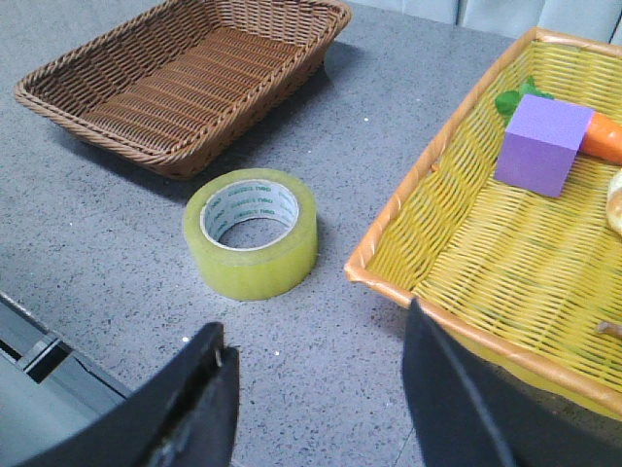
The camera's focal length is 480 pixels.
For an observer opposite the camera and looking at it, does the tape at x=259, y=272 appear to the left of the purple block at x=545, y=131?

no

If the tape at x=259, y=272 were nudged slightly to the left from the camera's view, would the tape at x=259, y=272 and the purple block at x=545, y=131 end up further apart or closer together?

further apart

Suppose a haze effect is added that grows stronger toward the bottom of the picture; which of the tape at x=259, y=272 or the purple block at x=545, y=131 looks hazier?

the tape

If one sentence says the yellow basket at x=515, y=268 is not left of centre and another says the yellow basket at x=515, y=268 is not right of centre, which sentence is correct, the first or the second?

the first

